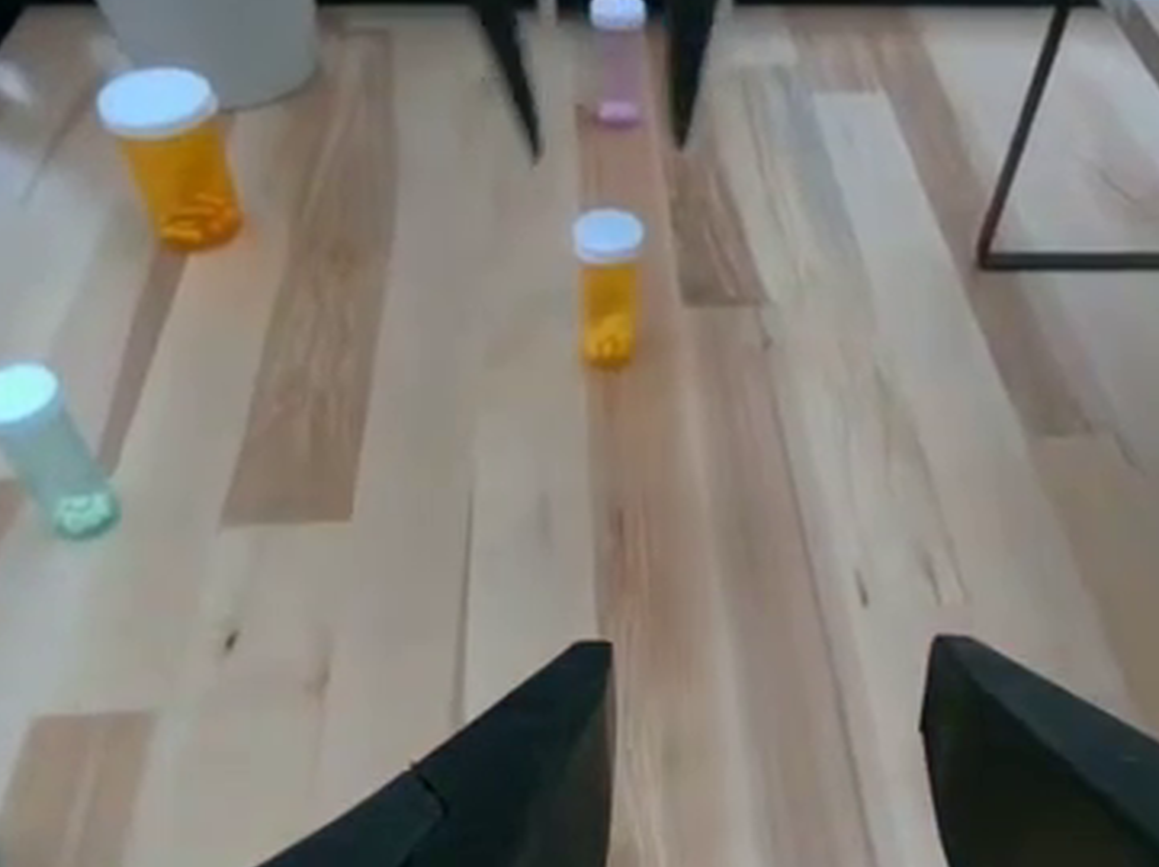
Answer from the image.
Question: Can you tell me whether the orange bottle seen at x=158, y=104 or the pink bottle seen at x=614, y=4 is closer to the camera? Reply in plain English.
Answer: The orange bottle is closer.

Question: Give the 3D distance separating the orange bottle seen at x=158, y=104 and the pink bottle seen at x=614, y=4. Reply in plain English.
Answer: About 0.218m.

